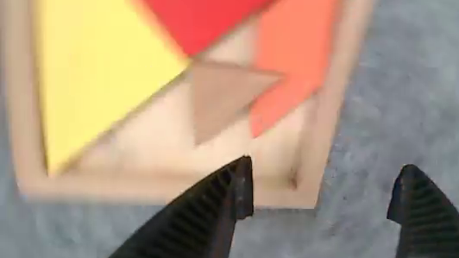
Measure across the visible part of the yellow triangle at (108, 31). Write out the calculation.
Physical span ~ 4.3 cm
Opposite edges: (36, 37), (161, 27)
Span in pixels = sqrt((161 - 36)**2 + (37 - 27)**2) = 125 px
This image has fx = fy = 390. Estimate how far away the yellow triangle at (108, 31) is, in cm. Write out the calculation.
Distance = focal length * physical span / span in pixels = 390 * 4.3 / 125 = 13.4 cm
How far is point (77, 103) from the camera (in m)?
0.151
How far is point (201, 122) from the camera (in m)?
0.166
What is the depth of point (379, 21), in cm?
16.6
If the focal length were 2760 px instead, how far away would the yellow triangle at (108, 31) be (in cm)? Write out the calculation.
Distance = focal length * physical span / span in pixels = 2760 * 4.3 / 125 = 94.9 cm
